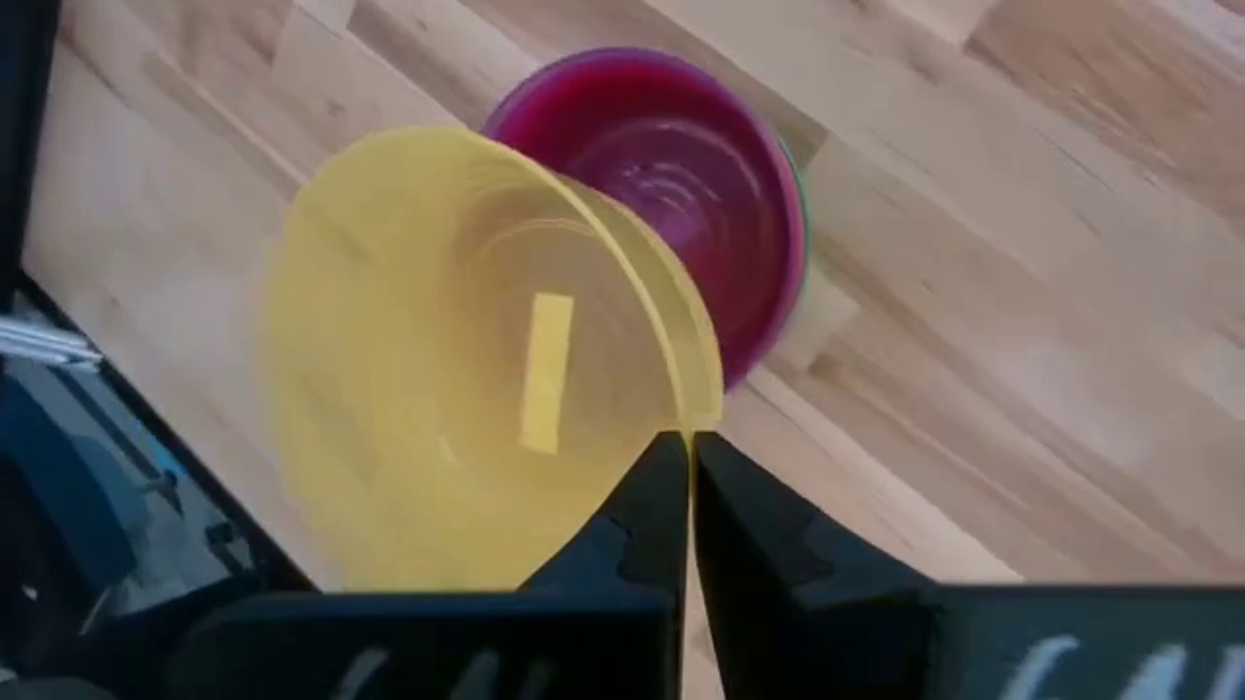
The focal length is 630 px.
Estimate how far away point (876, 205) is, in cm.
23.2
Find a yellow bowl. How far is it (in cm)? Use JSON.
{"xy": [491, 347], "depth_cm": 15.0}
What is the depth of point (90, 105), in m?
0.413
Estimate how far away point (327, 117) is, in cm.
33.2
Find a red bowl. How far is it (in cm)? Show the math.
Pixel: (619, 115)
Edges: (559, 60), (793, 305)
Span in pixels = sqrt((793 - 559)^2 + (305 - 60)^2) = 339 px
Physical span: about 11.6 cm
Depth = focal length * physical span / span in pixels = 630 * 11.6 / 339 = 21.6 cm
